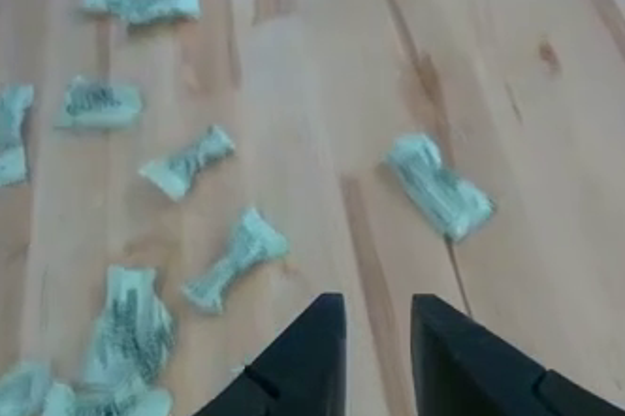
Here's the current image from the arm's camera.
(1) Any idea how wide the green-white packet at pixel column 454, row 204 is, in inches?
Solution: 1.0
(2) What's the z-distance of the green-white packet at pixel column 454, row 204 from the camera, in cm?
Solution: 29.8
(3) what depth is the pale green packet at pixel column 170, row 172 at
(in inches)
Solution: 13.1
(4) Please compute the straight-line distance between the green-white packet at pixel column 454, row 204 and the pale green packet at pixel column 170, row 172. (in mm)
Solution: 152
